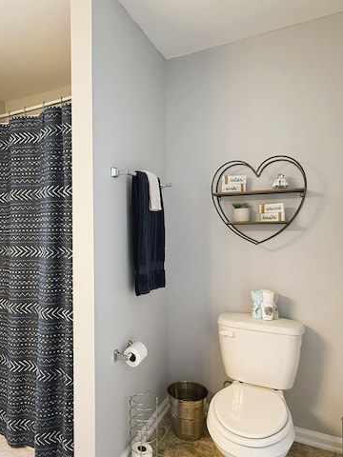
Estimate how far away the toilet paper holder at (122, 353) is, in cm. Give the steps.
Endpoints: (112, 355), (135, 355)
Actual size ≈ 11.7 cm
Size in the image = 135 - 112 = 23 px
Focal length ≈ 330 px
Depth = focal length × actual size / size in the image = 330 × 11.7 / 23 = 167.9 cm
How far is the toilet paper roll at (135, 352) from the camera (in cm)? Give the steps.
Endpoints: (125, 363), (144, 344)
Actual size ≈ 13.7 cm
Size in the image = √((144 - 125)² + (363 - 344)²) = 27 px
Depth = focal length × actual size / size in the image = 330 × 13.7 / 27 = 167.4 cm
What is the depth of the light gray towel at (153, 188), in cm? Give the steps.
Endpoints: (149, 171), (157, 211)
Actual size ≈ 23.0 cm
Size in the image = √((157 - 149)² + (211 - 171)²) = 41 px
Depth = focal length × actual size / size in the image = 330 × 23.0 / 41 = 185.1 cm
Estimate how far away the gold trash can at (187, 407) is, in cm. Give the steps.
Endpoints: (187, 380), (187, 441)
Actual size ≈ 36.9 cm
Size in the image = 441 - 380 = 61 px
Depth = focal length × actual size / size in the image = 330 × 36.9 / 61 = 199.6 cm
